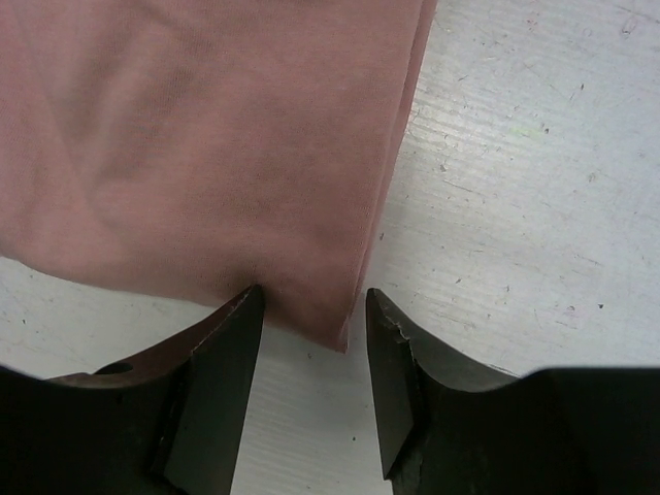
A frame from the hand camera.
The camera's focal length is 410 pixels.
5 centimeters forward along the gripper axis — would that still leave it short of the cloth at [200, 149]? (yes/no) no
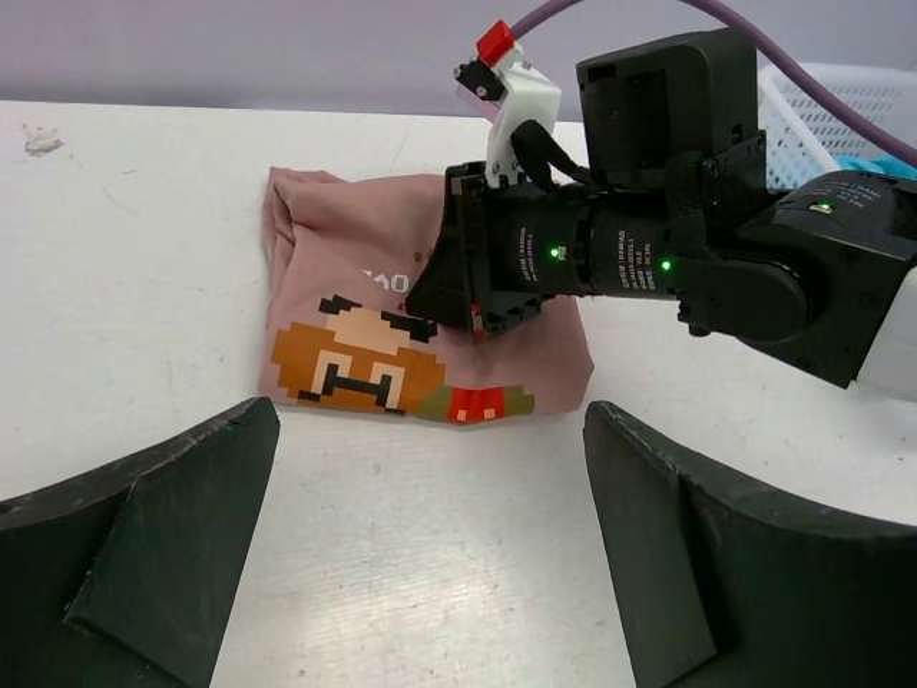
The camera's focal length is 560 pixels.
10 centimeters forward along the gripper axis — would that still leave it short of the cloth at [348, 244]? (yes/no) yes
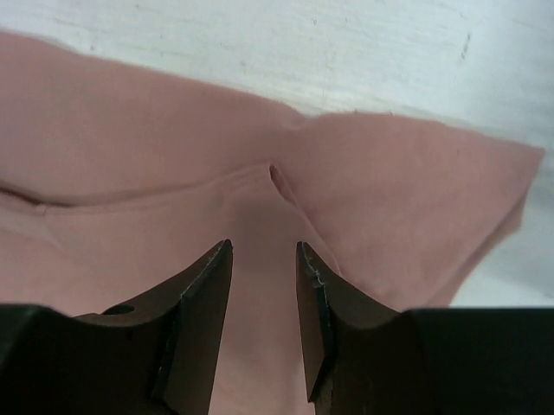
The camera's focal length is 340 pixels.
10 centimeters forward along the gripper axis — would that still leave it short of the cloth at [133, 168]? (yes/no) no
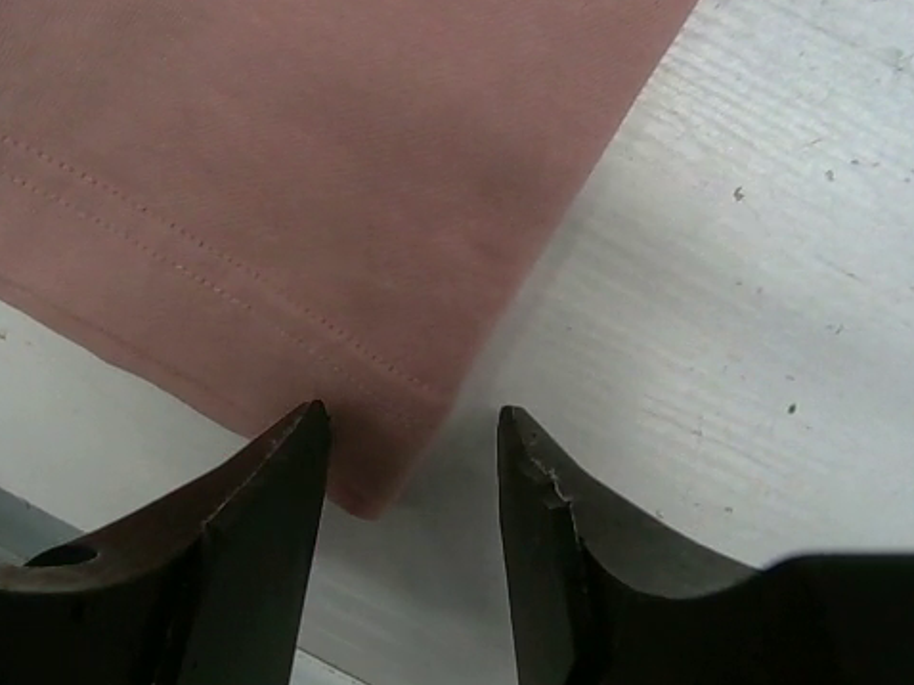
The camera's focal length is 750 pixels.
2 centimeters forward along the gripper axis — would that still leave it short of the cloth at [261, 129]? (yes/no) yes
